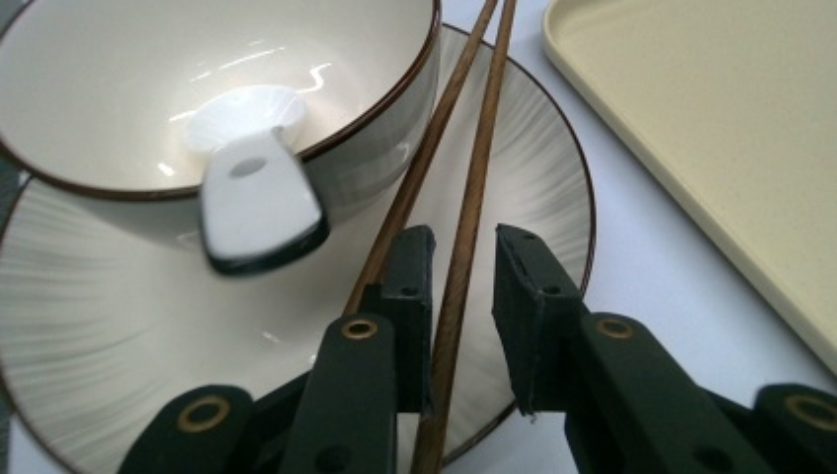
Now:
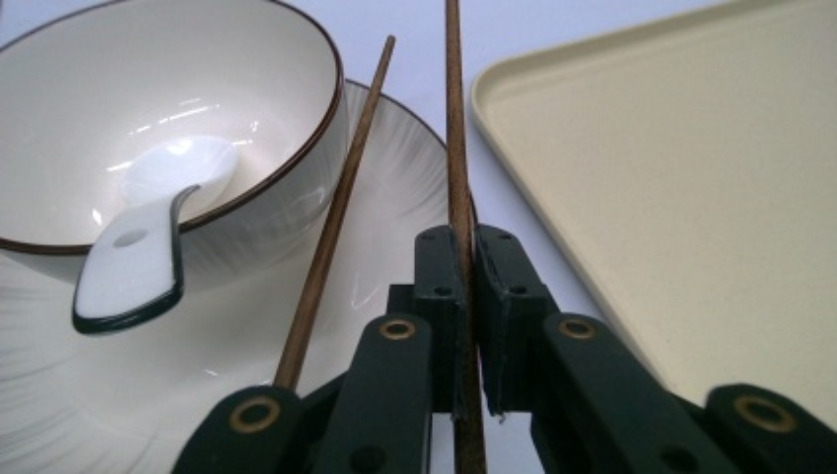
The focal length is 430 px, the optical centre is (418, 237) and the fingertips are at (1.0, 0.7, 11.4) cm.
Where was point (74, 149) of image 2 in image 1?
[133, 96]
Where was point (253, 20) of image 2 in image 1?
out of view
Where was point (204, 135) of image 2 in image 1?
[265, 84]
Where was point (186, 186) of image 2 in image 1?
[271, 128]
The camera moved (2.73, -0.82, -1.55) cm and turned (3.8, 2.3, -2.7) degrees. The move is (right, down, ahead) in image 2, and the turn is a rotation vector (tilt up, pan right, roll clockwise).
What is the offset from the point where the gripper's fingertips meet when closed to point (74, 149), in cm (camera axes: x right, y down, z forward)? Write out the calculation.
In image 1: (133, 96)
Lens distortion: small
Corrected for the turn = (133, 96) rotated by (-3.8, -2.3, 2.7) degrees = (120, 110)
Disparity in x = 120 - 74 = 46 px
Pixels from centre = 120 - 418 = -298 px
Depth = (focal length · move right - pixels from centre · move ahead) / disparity = (430 · 2.73 - (-298) · (-1.55)) / 46 = (1173.9 - 461.9) / 46 = 712 / 46 = 15.5 cm
Right of the camera ≈ -12.6 cm
Down from the camera ≈ -3.2 cm
From the fingertips = (right, down, depth) - fingertips = (-12.6, -3.2, 15.5) - (1.0, 0.7, 11.4) = (-13.6, -3.9, 4.1) cm
Between the fingers? no
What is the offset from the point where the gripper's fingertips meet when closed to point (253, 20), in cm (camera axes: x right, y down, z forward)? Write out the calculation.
In image 1: out of view, so can't triangulate
Depth by eye ≈ 16.0 cm
Right of the camera = (x - centre x) · depth / focal length = (253 - 418) · 16.0 / 430 = -6.1 cm
Down from the camera = (y - centre y) · depth / focal length = (20 - 237) · 16.0 / 430 = -8.1 cm
From the fingertips = (right, down, depth) - fingertips = (-6.1, -8.1, 16.0) - (1.0, 0.7, 11.4) = (-7.1, -8.8, 4.6) cm
Between the fingers? no
